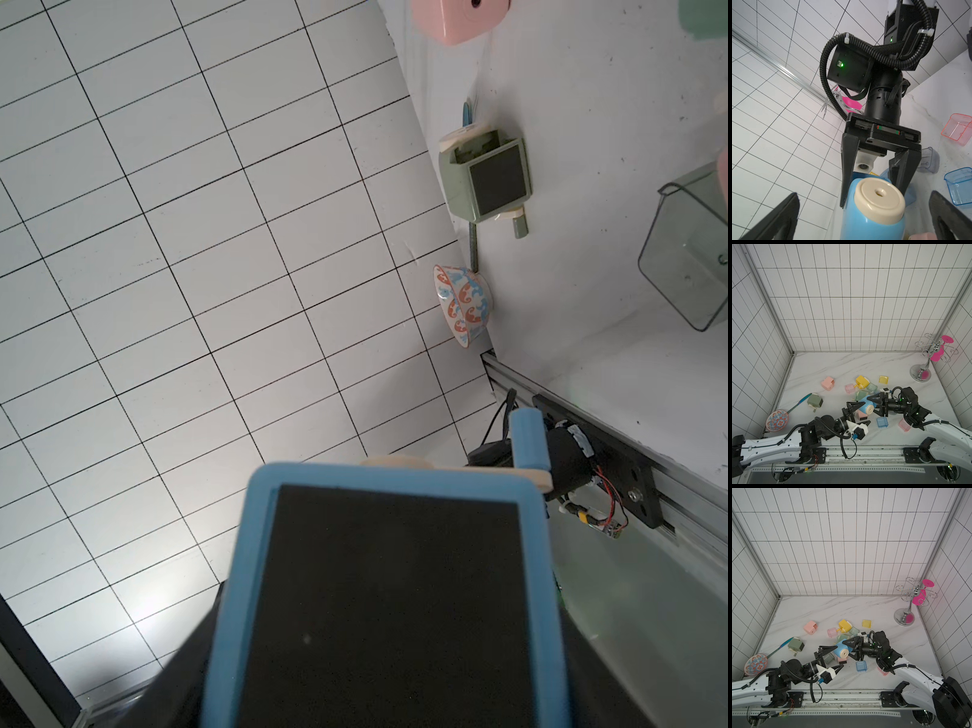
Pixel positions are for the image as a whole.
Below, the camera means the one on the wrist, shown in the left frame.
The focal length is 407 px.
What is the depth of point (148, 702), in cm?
6.1
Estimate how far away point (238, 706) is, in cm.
6.0
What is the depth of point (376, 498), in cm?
7.3
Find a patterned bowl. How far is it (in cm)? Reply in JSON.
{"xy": [466, 302], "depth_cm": 52.8}
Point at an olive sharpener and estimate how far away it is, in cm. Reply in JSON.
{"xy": [490, 179], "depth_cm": 33.9}
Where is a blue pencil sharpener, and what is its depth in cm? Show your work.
Location: (390, 599)
Endpoints: (231, 568), (551, 567)
Apparent size = sqrt((551 - 231)**2 + (568 - 567)**2) = 320 px
Real size ~ 5.4 cm
Distance = focal length * real size / apparent size = 407 * 5.4 / 320 = 6.9 cm
